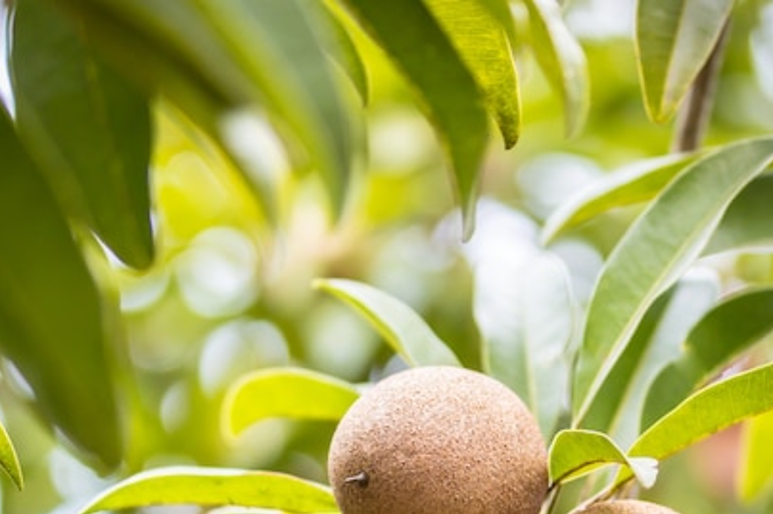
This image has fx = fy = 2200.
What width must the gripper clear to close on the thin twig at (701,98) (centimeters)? Edge to edge, the thin twig at (701,98) spans 0.8 cm.
